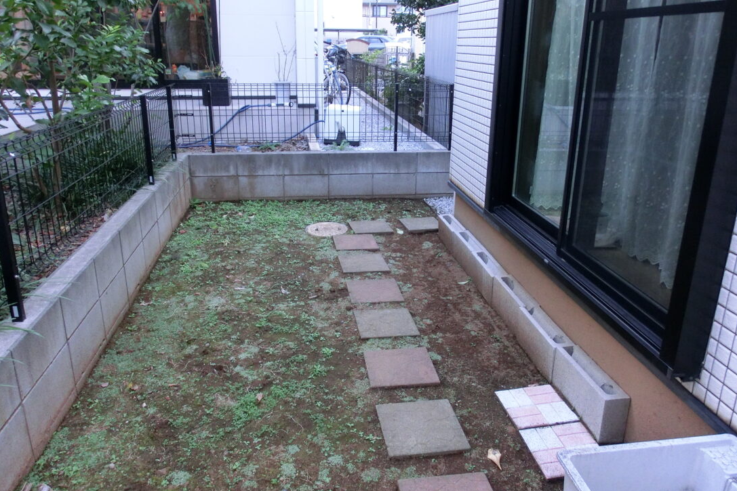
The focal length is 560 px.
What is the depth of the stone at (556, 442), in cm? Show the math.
Edge pixels: (533, 458), (585, 428)
Physical size ≈ 22.2 cm
Apparent size = √((585 - 533)² + (458 - 428)²) = 60 px
Depth = focal length · physical size / apparent size = 560 · 22.2 / 60 = 207.2 cm
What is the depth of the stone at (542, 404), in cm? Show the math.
Edge pixels: (495, 392), (578, 420)
Physical size ≈ 36.4 cm
Apparent size = √((578 - 495)² + (420 - 392)²) = 88 px
Depth = focal length · physical size / apparent size = 560 · 36.4 / 88 = 231.6 cm
